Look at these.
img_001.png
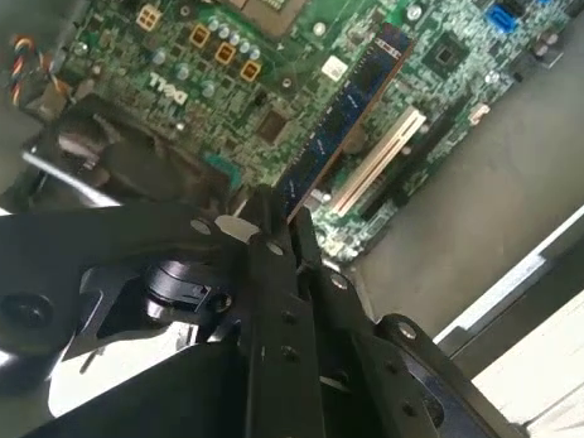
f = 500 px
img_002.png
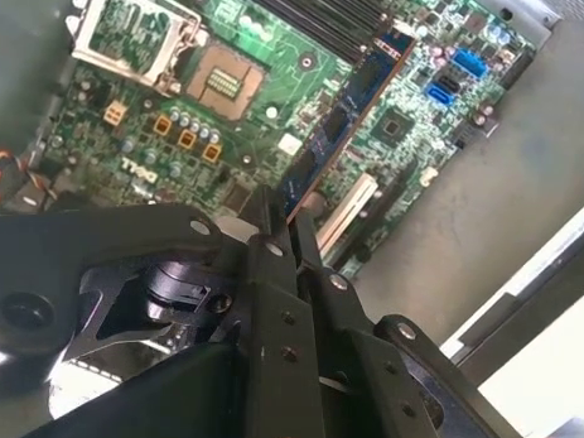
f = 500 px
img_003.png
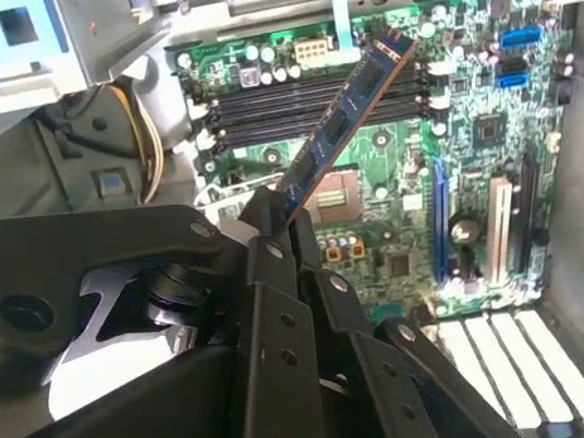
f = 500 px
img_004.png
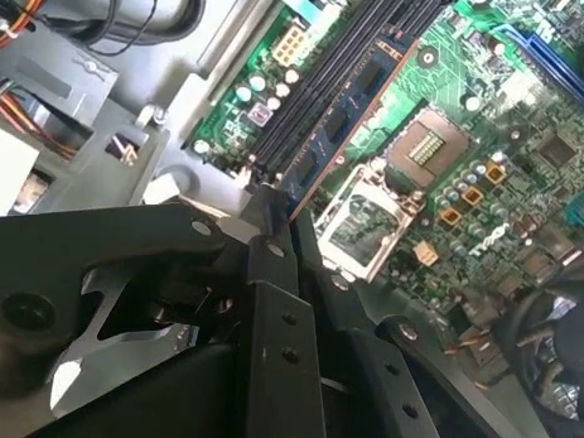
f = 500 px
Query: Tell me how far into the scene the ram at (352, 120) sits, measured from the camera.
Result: The z-distance from the camera to the ram at (352, 120) is 5.7 in.
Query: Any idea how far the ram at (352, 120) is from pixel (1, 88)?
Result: Measured in 3D, the distance from the ram at (352, 120) to pixel (1, 88) is 7.4 in.
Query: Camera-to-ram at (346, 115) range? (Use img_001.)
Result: From the lens, the ram at (346, 115) is about 5.8 in away.
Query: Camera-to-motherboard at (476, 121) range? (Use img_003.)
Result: The scene depth at the motherboard at (476, 121) is 13.3 in.
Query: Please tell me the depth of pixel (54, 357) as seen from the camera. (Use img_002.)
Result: The range from the camera to pixel (54, 357) is 2.6 in.
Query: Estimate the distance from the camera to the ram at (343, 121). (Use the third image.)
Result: The ram at (343, 121) lies at roughly 5.7 in from the camera.
